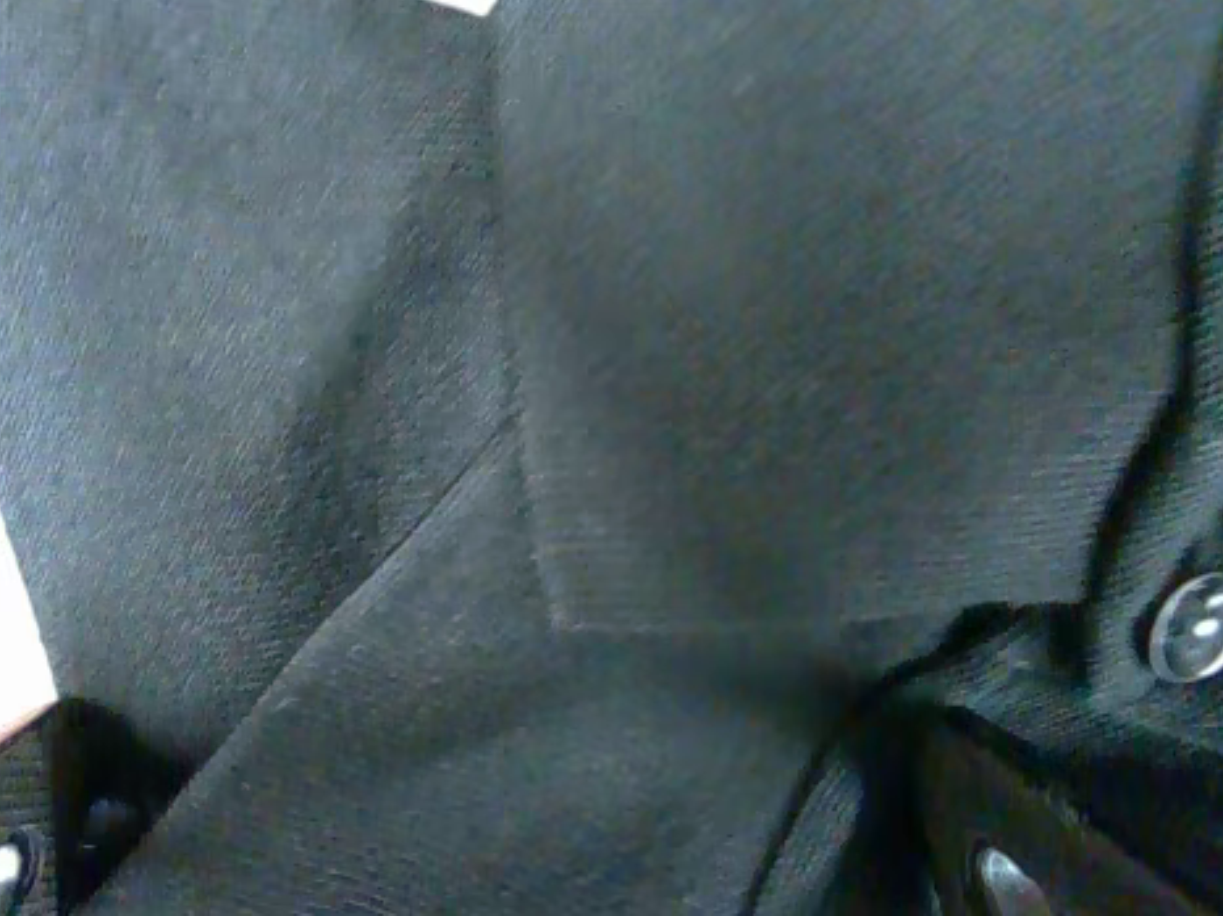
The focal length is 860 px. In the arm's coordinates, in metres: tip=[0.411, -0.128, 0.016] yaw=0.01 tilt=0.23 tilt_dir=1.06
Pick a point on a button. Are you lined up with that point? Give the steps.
Button: pixel (1200, 628)
Spot straight below the gripper: (497, 747)
Gap right in the picture ≈ 0.079 m
Gap up in the picture ≈ 0.013 m
Picture right, in the arm's axes = (cos(yaw), sin(yaw)) = (cos(0.01), sin(0.01)) = (1.000, 0.010)
Picture up, in the arm's axes = (-sin(yaw), cos(yaw)) = (-0.010, 1.000)
Move = gap right * picture right + gap up * picture up = 0.079 * (1.000, 0.010) + 0.013 * (-0.010, 1.000) = (0.079, 0.014) m
Goal = tip + move = (0.411, -0.128) + (0.079, 0.014) = (0.490, -0.114) m
Distance to move = sqrt(0.079^2 + 0.014^2) = 0.080 m
Lined up (within 0.02 m)? 0.080 >= 0.02, so no
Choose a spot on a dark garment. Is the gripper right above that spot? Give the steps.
Dark garment: pixel (652, 347)
Spot straight below the gripper: (497, 747)
Gap right in the picture ≈ 0.017 m
Gap up in the picture ≈ 0.043 m
Picture right, in the arm's axes = (cos(yaw), sin(yaw)) = (cos(0.01), sin(0.01)) = (1.000, 0.010)
Picture up, in the arm's axes = (-sin(yaw), cos(yaw)) = (-0.010, 1.000)
Move = gap right * picture right + gap up * picture up = 0.017 * (1.000, 0.010) + 0.043 * (-0.010, 1.000) = (0.017, 0.043) m
Goal = tip + move = (0.411, -0.128) + (0.017, 0.043) = (0.428, -0.085) m
Distance to move = sqrt(0.017^2 + 0.043^2) = 0.046 m
Lined up (within 0.02 m)? 0.046 >= 0.02, so no
